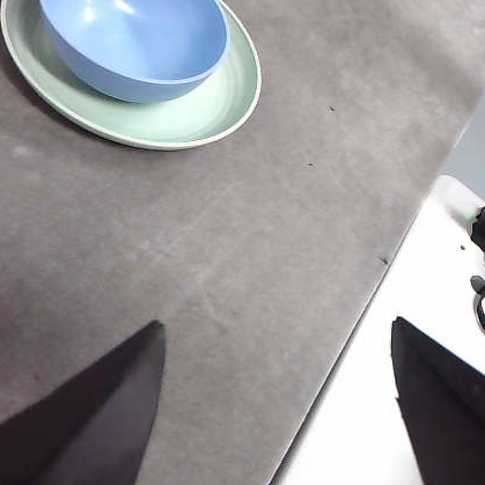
Are the gripper and the green plate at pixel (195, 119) aligned to within 2 inches? Return a boolean.
False
